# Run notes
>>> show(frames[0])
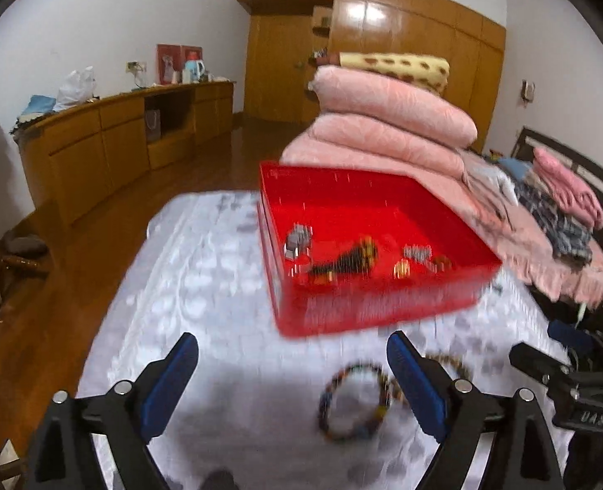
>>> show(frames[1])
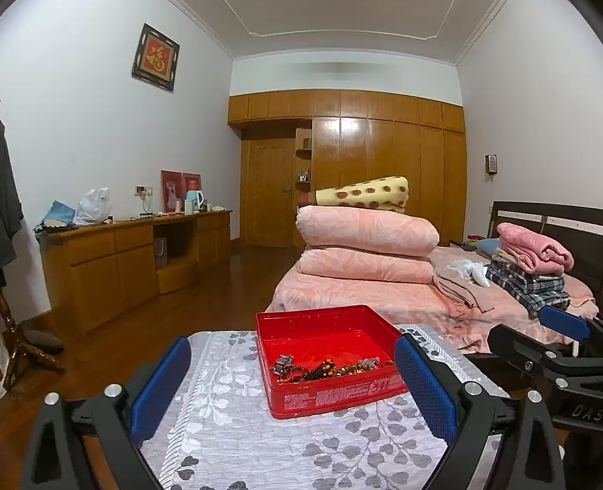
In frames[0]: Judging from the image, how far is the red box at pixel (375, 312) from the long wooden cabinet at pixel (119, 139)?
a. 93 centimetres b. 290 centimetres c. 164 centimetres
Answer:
c
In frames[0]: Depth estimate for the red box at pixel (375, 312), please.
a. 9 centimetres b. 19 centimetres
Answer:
b
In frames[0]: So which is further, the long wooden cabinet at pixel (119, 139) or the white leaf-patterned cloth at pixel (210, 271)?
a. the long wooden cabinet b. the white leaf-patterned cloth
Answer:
a
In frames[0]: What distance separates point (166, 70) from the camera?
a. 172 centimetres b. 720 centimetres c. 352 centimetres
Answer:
a
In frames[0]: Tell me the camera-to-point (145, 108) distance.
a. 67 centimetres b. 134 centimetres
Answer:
b
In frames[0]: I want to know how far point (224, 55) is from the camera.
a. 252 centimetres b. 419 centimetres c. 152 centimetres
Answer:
a
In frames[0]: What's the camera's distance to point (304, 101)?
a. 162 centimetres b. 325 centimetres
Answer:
b
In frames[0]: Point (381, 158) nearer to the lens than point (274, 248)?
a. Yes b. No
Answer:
b
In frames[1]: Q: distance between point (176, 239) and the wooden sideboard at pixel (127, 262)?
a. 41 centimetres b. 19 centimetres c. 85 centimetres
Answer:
c
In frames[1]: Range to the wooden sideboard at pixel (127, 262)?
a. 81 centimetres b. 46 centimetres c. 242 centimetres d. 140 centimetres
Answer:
d
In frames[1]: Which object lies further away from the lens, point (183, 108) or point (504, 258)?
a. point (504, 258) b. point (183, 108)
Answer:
b
